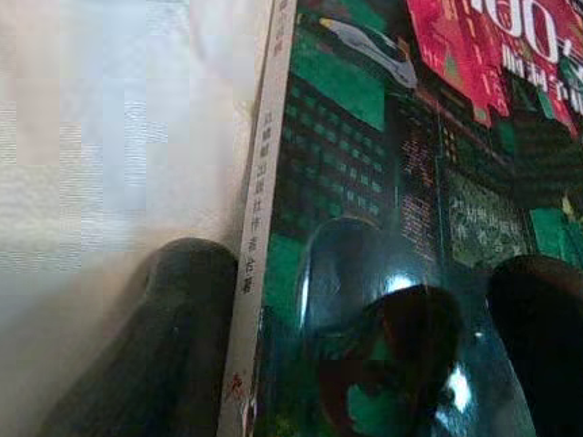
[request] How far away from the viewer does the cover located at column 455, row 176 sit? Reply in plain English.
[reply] Around 12.8 cm.
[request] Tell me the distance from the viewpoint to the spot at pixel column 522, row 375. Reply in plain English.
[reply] Somewhere near 9.5 cm.
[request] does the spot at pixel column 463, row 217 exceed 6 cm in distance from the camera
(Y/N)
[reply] Y
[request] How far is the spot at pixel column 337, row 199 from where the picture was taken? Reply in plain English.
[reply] Roughly 10.7 cm from the viewpoint.
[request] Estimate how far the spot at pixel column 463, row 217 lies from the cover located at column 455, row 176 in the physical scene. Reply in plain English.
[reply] My estimate is 1.0 cm.
